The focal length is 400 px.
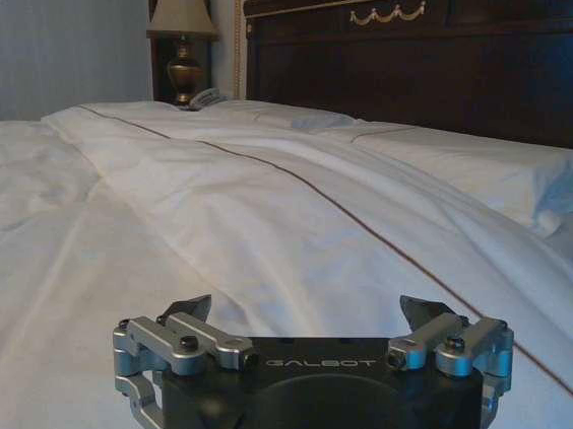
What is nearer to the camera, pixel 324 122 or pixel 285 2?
pixel 324 122

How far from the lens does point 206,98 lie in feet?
7.52

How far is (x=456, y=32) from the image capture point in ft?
4.10

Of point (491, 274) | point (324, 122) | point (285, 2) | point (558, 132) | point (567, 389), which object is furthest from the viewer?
point (285, 2)

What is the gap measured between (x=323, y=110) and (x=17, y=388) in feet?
5.50

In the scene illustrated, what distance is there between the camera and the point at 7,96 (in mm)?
3025

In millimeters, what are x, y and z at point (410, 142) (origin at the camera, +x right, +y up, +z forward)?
(311, 181, 993)

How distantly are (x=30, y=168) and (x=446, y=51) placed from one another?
123.2 centimetres

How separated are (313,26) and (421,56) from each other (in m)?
0.60

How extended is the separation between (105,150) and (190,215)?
1.569 feet

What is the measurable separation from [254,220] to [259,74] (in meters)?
1.91

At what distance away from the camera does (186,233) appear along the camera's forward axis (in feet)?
1.56

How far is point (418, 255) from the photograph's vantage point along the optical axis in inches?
15.08

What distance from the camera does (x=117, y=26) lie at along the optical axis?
331.9 cm

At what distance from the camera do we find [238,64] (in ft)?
7.78

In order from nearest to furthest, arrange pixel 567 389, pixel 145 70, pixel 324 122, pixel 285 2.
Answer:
pixel 567 389
pixel 324 122
pixel 285 2
pixel 145 70

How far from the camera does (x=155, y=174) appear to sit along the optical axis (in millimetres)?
636

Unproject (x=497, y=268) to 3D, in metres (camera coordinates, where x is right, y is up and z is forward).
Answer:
(0.211, -0.054, 0.396)

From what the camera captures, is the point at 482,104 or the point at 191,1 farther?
the point at 191,1

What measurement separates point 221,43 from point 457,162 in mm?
2055

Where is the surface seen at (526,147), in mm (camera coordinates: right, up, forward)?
(591, 165, 970)

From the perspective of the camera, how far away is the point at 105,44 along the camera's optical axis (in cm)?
330.0

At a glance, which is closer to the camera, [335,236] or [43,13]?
[335,236]
